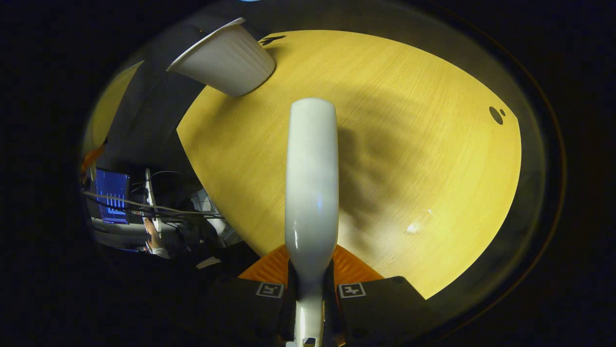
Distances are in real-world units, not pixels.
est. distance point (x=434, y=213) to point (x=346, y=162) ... 15.5 centimeters
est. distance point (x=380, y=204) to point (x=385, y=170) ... 5.2 centimeters
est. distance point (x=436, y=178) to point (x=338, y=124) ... 17.3 centimeters
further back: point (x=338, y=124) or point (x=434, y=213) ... Point (x=338, y=124)
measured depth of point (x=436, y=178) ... 16.2 centimeters
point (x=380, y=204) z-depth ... 19.0 centimeters
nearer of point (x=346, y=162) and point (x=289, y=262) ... Point (x=289, y=262)
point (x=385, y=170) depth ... 19.3 centimeters
